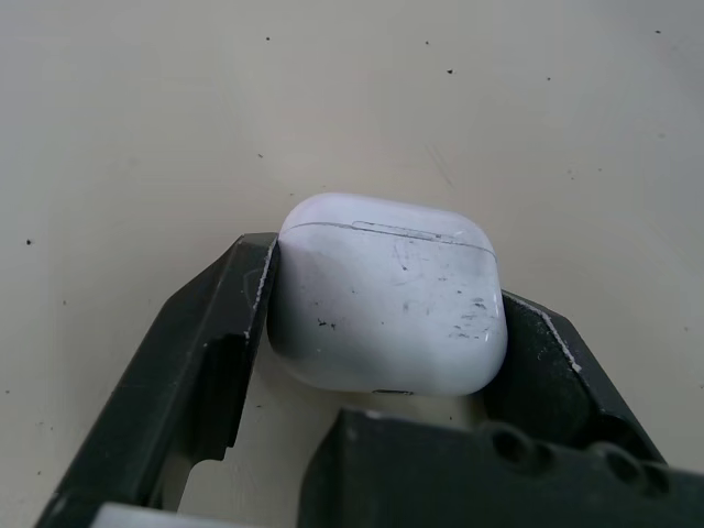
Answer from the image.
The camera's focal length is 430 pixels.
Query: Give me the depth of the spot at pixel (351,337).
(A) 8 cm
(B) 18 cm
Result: (A)
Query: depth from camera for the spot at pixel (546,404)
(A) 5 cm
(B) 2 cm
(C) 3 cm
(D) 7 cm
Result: (D)
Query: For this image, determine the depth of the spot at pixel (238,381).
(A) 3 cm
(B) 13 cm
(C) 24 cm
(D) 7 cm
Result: (D)
